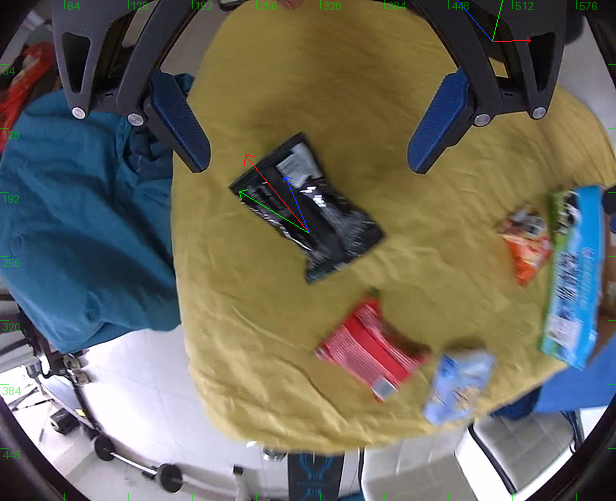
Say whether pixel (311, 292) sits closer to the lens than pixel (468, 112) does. No.
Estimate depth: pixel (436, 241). 8.6in.
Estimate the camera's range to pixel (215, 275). 8.5in.
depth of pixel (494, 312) 8.6in.
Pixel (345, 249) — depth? 8.2in.
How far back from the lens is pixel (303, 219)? 8.1in.
